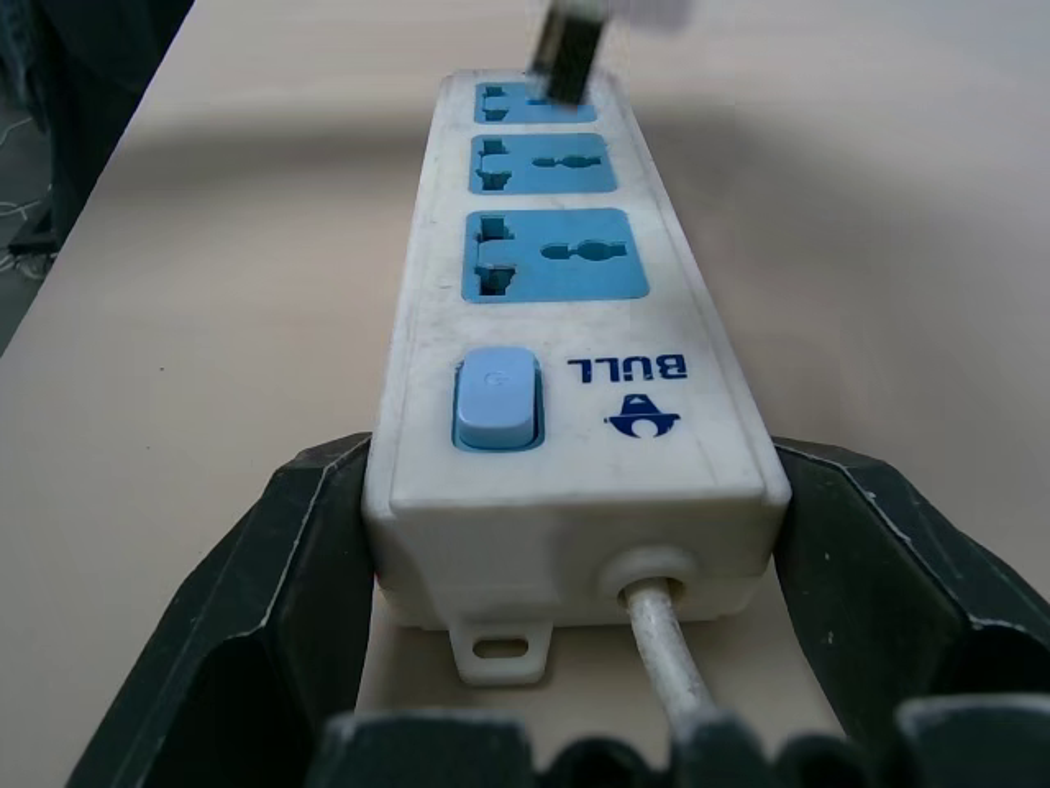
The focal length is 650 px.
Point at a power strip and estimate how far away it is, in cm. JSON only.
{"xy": [575, 450], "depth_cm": 8.3}
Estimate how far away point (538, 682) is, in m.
0.099
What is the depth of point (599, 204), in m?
0.130
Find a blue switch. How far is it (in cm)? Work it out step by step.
Position in the image: (497, 384)
Edge pixels: (456, 398), (537, 398)
Size in pixels = 537 − 456 = 81 px
True size ≈ 1.1 cm
Depth = focal length × true size ÷ size in pixels = 650 × 1.1 ÷ 81 = 8.8 cm
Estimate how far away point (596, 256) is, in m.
0.122
